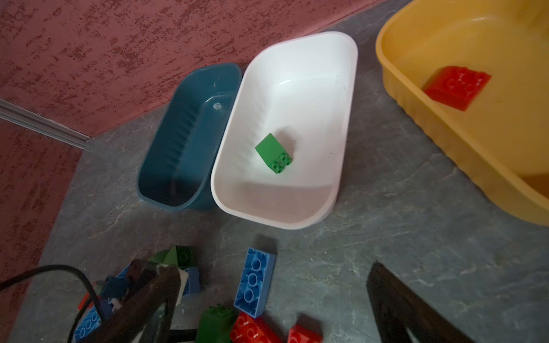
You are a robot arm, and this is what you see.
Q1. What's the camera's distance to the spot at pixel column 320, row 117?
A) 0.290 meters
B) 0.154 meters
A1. A

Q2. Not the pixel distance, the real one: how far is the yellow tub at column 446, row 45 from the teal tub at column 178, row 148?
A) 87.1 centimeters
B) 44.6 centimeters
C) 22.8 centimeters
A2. B

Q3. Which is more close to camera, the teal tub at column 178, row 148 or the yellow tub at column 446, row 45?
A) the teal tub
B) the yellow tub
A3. B

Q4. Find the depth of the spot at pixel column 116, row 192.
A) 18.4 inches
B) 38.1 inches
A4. A

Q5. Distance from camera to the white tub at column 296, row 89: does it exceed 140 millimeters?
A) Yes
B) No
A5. A

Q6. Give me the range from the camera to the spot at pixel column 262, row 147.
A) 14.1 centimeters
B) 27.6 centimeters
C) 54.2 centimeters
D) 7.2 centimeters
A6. B

